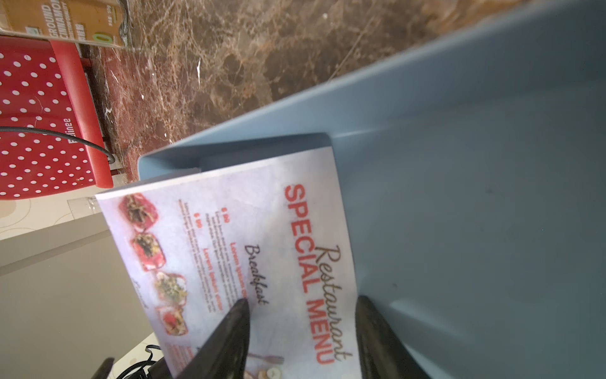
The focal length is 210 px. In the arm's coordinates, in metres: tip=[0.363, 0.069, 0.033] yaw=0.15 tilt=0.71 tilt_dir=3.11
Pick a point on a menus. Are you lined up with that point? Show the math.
Menus: pixel (222, 236)
Going straight down, the gripper lands at: (303, 309)
Gap right in the image ~ -0.032 m
Gap up in the image ~ 0.030 m
Image right, in the arm's axes = (cos(yaw), sin(yaw)) = (cos(0.15), sin(0.15)) = (0.989, 0.149)
Image up, in the arm's axes = (-sin(yaw), cos(yaw)) = (-0.149, 0.989)
Move = gap right * image right + gap up * image up = -0.032 * (0.989, 0.149) + 0.030 * (-0.149, 0.989) = (-0.036, 0.025) m
Target = tip + move = (0.363, 0.069) + (-0.036, 0.025) = (0.327, 0.094) m
Distance to move = sqrt((-0.036)**2 + 0.025**2) = 0.044 m
Lined up (within 0.02 m)? 0.044 >= 0.02, so no
